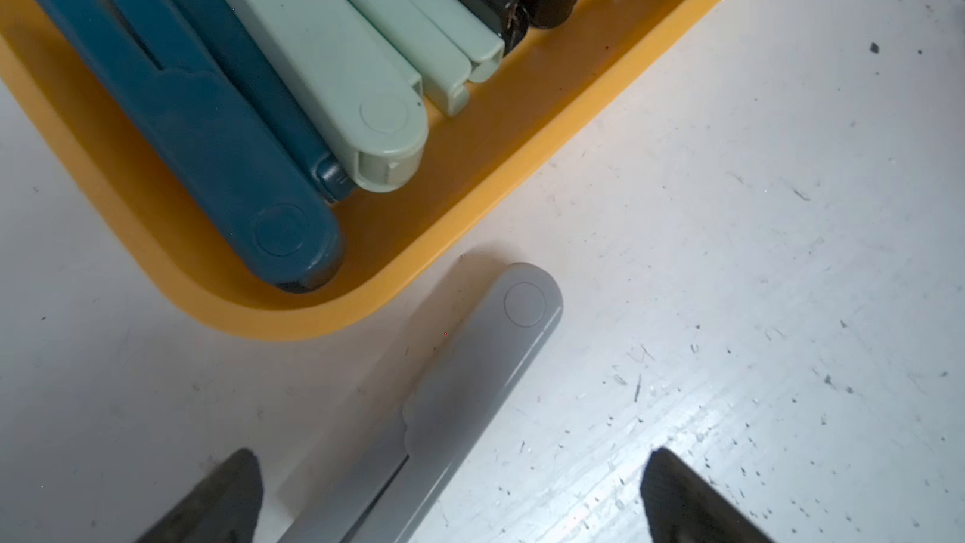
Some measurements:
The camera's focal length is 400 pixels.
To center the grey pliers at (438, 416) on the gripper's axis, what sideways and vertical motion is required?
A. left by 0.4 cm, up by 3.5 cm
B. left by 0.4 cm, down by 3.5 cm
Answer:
B
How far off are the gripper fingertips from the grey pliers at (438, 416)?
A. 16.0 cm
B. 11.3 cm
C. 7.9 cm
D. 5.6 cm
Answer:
D
